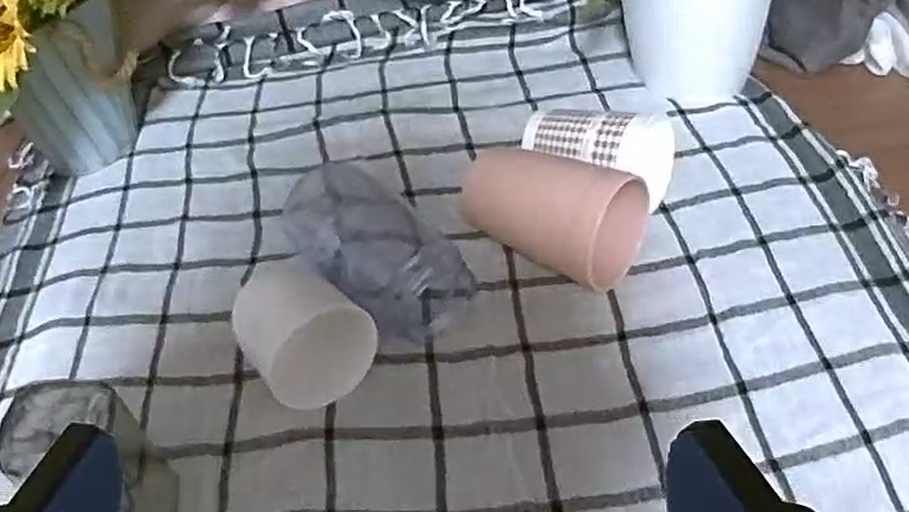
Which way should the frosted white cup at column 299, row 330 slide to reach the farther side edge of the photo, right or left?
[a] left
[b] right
[b] right

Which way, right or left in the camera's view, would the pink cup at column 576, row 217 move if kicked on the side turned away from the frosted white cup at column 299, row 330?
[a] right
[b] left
[b] left

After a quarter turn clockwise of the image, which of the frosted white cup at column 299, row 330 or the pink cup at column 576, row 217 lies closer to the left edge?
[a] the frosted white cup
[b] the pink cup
[a] the frosted white cup

